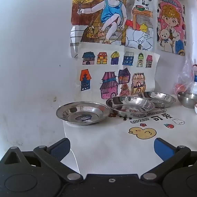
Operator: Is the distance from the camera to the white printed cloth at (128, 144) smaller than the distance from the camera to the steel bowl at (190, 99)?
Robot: yes
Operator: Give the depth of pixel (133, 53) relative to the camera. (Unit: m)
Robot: 0.511 meters
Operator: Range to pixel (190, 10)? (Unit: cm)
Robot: 54.1 centimeters
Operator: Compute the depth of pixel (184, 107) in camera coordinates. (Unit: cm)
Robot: 46.3 centimeters
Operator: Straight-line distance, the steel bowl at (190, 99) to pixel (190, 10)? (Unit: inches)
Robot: 25.7 inches
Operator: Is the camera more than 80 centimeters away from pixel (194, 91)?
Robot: no
